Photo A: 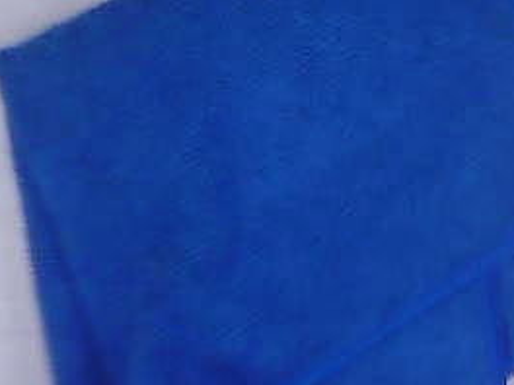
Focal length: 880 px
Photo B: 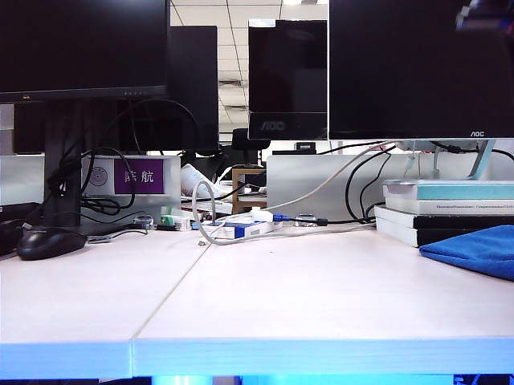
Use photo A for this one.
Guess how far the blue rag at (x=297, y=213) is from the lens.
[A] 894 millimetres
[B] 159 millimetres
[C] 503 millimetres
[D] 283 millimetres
[D]
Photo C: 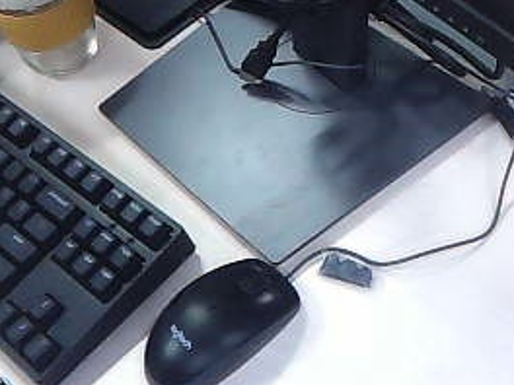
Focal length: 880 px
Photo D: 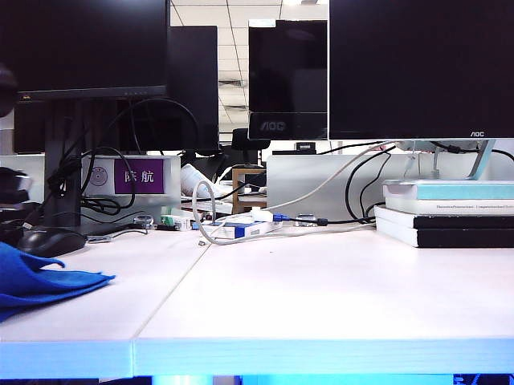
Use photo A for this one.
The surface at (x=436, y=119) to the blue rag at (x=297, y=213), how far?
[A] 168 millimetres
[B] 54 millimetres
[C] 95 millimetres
[B]
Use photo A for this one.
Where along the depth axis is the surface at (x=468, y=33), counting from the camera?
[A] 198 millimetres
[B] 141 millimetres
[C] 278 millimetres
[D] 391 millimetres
[C]
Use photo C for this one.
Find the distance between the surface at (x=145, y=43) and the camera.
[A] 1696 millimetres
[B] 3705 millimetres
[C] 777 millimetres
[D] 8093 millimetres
[C]
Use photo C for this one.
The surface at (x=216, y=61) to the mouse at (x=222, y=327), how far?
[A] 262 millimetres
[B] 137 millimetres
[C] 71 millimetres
[A]
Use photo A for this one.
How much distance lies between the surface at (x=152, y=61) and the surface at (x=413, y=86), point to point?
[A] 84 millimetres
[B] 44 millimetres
[A]
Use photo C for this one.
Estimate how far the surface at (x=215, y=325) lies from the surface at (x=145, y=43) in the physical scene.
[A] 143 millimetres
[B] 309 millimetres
[B]
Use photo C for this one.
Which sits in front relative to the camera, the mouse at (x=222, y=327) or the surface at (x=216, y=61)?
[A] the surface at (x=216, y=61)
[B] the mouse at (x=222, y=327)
[B]
